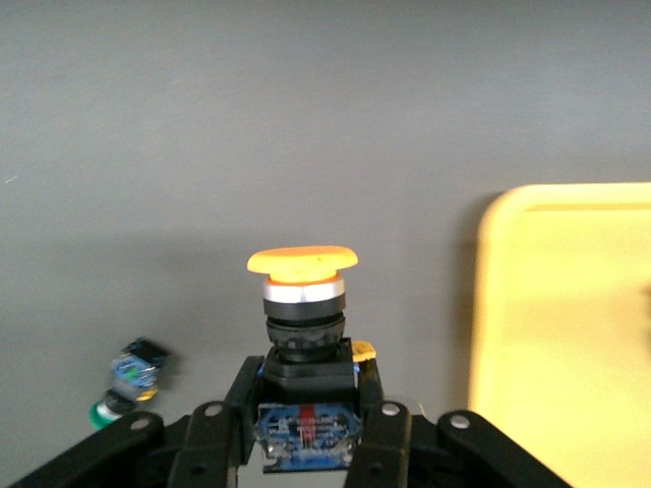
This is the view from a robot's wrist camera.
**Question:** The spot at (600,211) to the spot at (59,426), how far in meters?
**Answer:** 0.535

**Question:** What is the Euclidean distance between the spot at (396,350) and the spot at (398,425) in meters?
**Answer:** 0.250

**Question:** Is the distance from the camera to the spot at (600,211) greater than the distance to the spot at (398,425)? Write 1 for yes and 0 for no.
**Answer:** 1

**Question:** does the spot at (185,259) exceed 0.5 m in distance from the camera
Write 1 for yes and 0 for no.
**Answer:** 0

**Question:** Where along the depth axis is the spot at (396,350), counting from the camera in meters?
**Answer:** 0.352

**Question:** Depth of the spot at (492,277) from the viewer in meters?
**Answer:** 0.299

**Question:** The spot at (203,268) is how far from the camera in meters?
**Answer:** 0.344

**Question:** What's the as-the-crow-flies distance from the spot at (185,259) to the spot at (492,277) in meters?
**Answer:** 0.254

